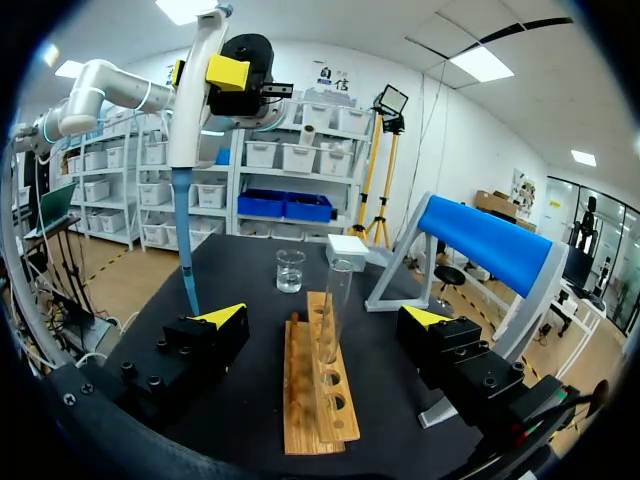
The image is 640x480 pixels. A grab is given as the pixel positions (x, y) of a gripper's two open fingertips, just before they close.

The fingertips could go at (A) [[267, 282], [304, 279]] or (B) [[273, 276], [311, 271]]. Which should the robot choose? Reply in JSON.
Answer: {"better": "B", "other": "misses"}

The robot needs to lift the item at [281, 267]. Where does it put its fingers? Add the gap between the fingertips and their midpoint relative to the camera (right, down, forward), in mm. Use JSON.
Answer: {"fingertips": [[271, 271], [308, 273]], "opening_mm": 82, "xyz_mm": [-76, 84, 456]}

